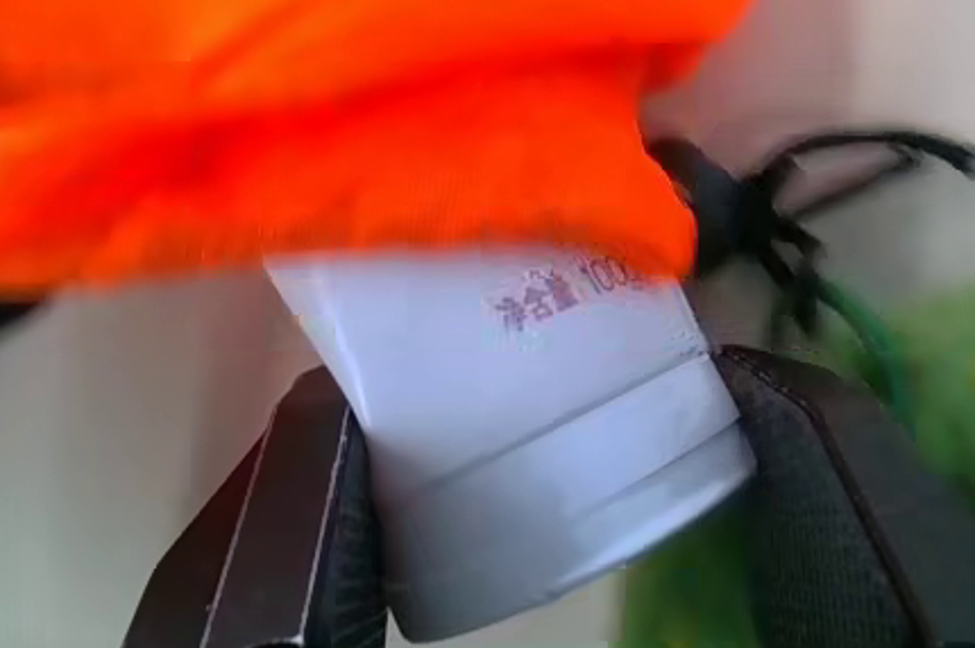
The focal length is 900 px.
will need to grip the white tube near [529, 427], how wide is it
Best guess: 3.3 cm.
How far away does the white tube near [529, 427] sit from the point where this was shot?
Close to 7.8 cm.
